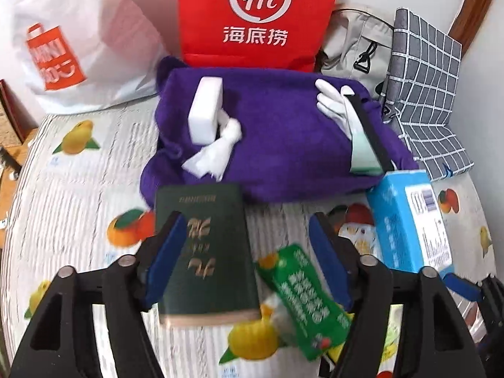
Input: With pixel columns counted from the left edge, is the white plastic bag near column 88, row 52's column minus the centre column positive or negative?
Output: Negative
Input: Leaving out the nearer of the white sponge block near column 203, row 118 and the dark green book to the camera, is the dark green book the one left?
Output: No
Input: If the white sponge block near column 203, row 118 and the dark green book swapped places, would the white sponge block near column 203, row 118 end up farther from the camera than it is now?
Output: No
